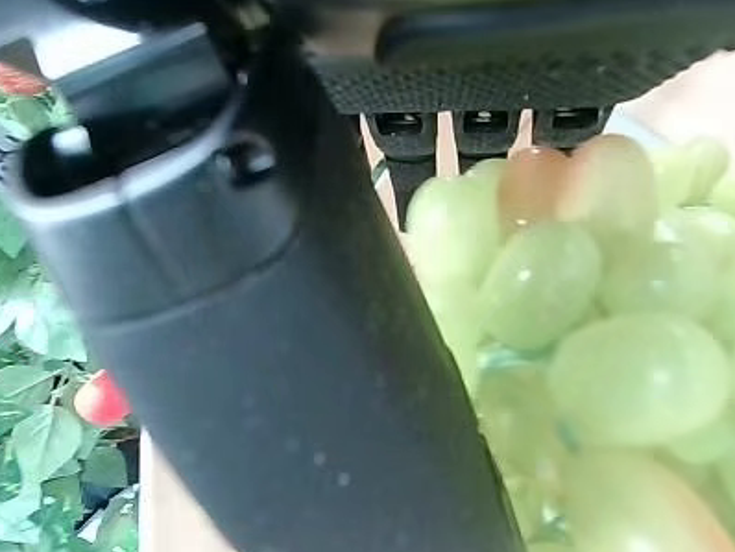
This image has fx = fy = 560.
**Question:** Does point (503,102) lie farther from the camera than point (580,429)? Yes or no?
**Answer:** No

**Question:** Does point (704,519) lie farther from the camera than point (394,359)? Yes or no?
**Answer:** Yes

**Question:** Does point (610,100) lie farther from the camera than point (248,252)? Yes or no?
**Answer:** Yes

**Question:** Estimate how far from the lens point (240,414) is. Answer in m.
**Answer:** As far as I can tell, point (240,414) is 0.066 m from the camera.

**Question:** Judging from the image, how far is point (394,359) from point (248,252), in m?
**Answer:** A straight line from point (394,359) to point (248,252) would be 0.023 m long.

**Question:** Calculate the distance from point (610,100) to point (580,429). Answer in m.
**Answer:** A straight line from point (610,100) to point (580,429) would be 0.064 m long.

